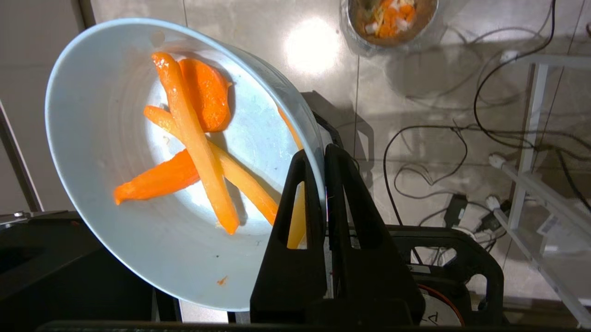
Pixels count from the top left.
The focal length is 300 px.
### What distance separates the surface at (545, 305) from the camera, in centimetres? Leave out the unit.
120.4

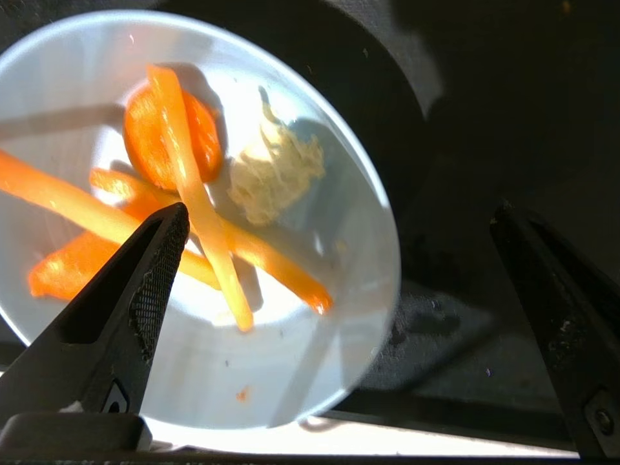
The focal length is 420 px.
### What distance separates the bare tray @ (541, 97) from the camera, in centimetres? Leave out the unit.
11.9

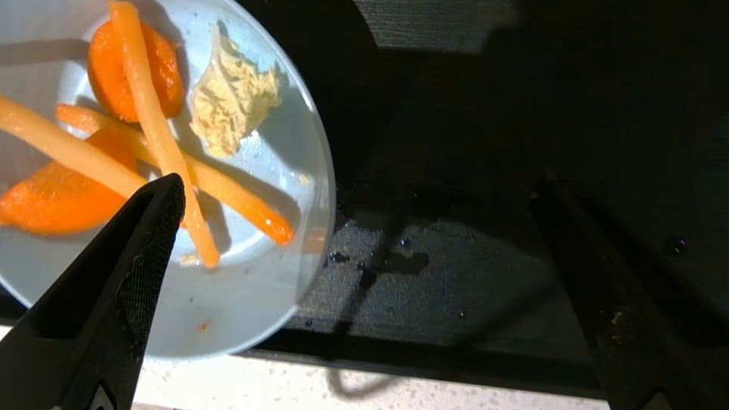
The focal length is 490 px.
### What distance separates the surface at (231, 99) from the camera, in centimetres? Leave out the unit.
15.8

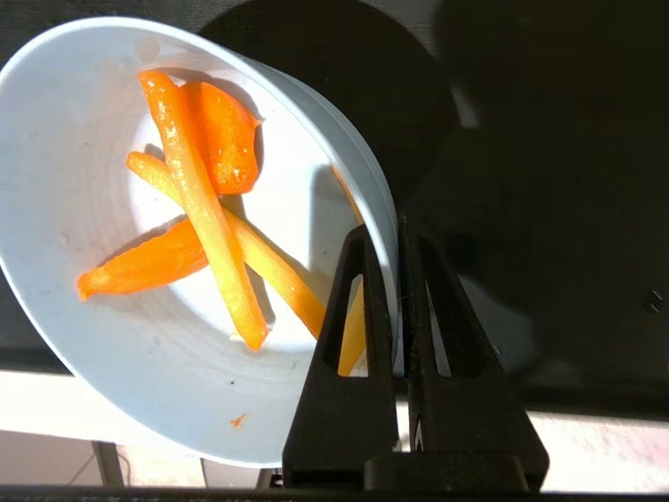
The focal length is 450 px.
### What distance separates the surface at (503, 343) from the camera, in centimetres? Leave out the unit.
18.6

